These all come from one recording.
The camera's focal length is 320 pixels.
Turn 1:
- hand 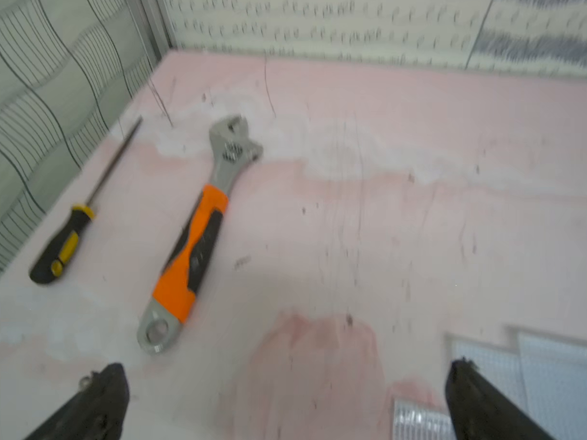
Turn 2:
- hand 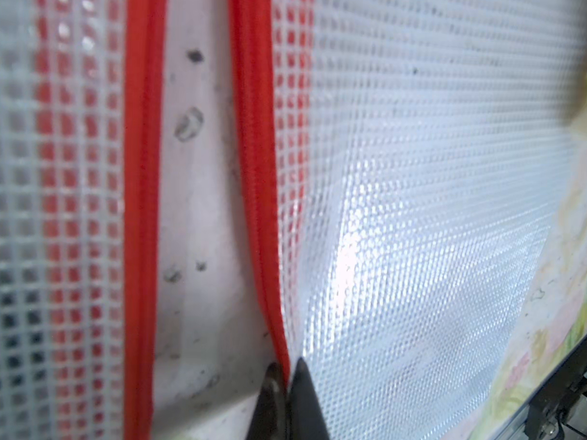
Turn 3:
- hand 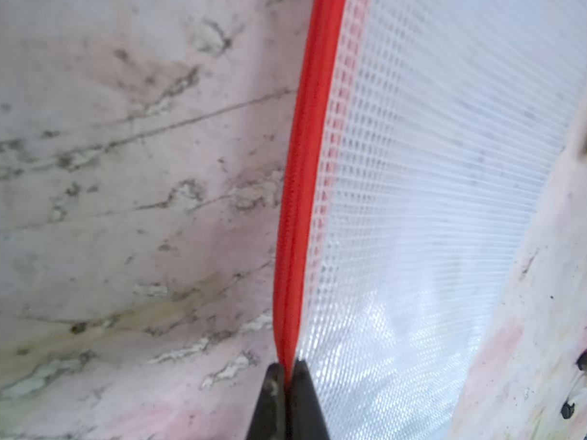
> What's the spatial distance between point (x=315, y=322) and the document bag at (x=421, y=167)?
63 millimeters
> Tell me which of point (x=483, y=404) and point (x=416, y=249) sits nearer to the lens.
point (x=416, y=249)
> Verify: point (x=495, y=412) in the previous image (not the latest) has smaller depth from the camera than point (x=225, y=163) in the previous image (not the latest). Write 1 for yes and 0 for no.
0
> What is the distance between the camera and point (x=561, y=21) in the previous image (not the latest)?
96 millimeters
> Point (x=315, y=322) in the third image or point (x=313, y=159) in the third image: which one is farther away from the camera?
point (x=315, y=322) in the third image
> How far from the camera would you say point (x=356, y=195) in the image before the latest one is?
83 millimeters
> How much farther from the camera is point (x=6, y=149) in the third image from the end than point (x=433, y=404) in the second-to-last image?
96 millimeters
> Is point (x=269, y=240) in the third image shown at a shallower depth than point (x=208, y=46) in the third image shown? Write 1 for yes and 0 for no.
0
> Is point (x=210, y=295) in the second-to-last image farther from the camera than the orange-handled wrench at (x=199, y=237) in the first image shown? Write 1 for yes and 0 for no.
0
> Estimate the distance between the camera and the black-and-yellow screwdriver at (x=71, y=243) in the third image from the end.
237 millimeters
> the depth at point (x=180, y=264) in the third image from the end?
218 millimeters
